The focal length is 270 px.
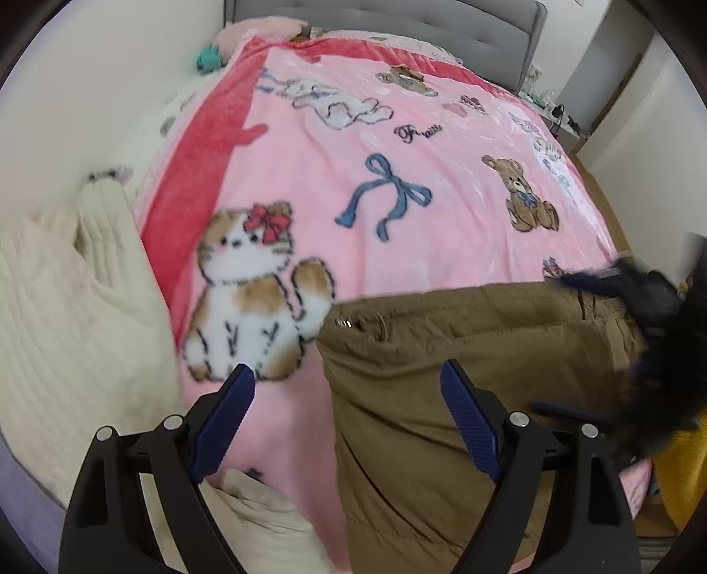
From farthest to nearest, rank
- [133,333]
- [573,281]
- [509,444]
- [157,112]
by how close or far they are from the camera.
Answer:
1. [157,112]
2. [133,333]
3. [573,281]
4. [509,444]

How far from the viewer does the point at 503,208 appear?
0.446 m

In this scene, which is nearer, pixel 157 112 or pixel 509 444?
pixel 509 444

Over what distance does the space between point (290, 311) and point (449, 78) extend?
98.9cm

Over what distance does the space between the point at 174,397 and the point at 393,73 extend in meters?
0.966

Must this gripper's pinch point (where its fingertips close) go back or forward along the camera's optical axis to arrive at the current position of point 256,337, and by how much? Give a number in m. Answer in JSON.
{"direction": "forward", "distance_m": 0.155}

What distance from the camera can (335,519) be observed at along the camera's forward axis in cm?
22.1

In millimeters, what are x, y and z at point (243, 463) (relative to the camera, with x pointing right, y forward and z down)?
(-114, 232, 174)

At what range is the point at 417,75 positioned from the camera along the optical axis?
659 millimetres

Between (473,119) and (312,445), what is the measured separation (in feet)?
2.689

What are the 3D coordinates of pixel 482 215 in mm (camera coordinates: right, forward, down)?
(231, 426, -144)

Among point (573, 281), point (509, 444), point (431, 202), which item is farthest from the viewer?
point (431, 202)

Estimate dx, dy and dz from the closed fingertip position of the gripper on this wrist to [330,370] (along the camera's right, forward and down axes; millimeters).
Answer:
(-17, 88, 25)

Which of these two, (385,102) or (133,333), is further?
(385,102)

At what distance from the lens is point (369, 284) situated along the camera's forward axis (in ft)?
1.079

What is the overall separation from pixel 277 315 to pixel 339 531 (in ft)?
0.845

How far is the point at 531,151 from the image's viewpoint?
0.577m

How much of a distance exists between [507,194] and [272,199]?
1.480 ft

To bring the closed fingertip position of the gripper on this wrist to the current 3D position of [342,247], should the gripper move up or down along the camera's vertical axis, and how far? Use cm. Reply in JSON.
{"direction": "up", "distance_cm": 9.9}

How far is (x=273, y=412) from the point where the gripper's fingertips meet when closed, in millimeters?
175

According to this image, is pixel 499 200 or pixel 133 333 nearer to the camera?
pixel 133 333

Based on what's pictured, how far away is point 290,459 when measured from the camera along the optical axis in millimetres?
243

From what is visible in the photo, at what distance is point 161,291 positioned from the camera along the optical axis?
0.904 ft

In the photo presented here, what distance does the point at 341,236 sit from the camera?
1.152 ft

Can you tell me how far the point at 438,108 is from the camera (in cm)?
58.0

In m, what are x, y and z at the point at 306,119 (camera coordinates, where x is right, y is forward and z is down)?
(-0.090, 0.464, -0.362)

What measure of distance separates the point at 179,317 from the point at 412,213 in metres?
0.348
